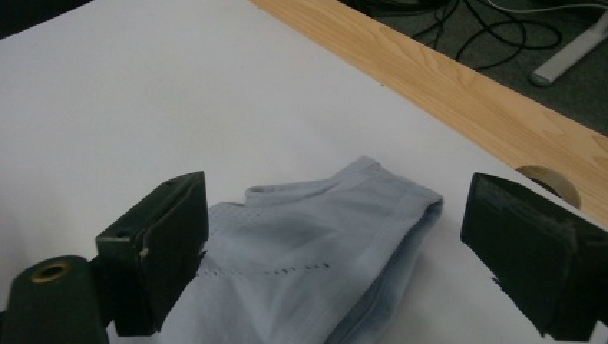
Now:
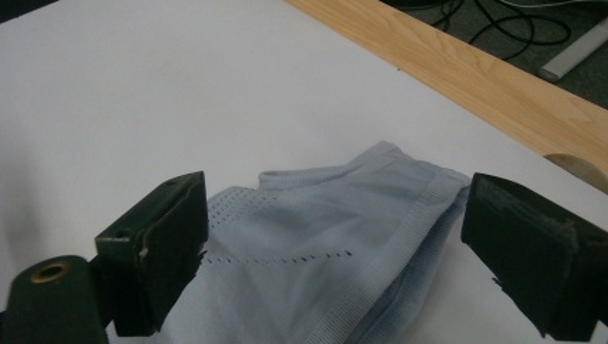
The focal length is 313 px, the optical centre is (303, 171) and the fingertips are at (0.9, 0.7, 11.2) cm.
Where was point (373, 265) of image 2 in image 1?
[348, 276]
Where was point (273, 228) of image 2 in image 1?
[257, 242]
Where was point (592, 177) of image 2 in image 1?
[563, 188]
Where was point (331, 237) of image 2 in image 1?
[311, 250]
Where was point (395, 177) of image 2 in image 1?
[369, 193]
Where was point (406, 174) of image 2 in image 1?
[380, 191]
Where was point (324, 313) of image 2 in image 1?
[302, 321]
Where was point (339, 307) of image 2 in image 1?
[315, 316]
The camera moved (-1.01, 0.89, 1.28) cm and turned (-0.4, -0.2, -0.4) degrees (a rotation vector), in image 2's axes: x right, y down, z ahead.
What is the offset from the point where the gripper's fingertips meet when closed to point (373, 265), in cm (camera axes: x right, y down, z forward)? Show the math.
Match in image 1: (348, 276)
Lens distortion: small
Without the rotation = (348, 276) rotated by (0.4, 0.2, 0.4) degrees = (348, 274)
Parallax in x = 348 - 373 = -25 px
Pixels from centre = 348 - 303 = 45 px
Depth = (focal length × move right - pixels from centre × move ahead) / parallax = (313 × (-1.01) - 45 × 1.28) / (-25) = (-316.13 - 57.6) / (-25) = -373.73 / (-25) = 14.9 cm
Right of the camera = (x - centre x) × depth / focal length = (373 - 303) × 14.9 / 313 = 3.3 cm
Down from the camera = (y - centre y) × depth / focal length = (265 - 171) × 14.9 / 313 = 4.5 cm
From the fingertips = (right, down, depth) - fingertips = (3.3, 4.5, 14.9) - (0.9, 0.7, 11.2) = (2.4, 3.8, 3.7) cm
Is that point where the fingertips would close? no
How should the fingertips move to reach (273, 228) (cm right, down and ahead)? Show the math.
Match in image 1: (257, 242)
Lens distortion: small
Without the rotation = (257, 242) rotated by (0.4, 0.2, 0.4) degrees = (258, 239)
Parallax in x = 258 - 273 = -15 px
Pixels from centre = 258 - 303 = -45 px
Depth = (focal length × move right - pixels from centre × move ahead) / parallax = (313 × (-1.01) - (-45) × 1.28) / (-15) = (-316.13 - (-57.6)) / (-15) = -258.53 / (-15) = 17.2 cm
Right of the camera = (x - centre x) × depth / focal length = (273 - 303) × 17.2 / 313 = -1.6 cm
Down from the camera = (y - centre y) × depth / focal length = (228 - 171) × 17.2 / 313 = 3.1 cm
From the fingertips = (right, down, depth) - fingertips = (-1.6, 3.1, 17.2) - (0.9, 0.7, 11.2) = (-2.5, 2.4, 6.0) cm
Is that point where the fingertips would close? no
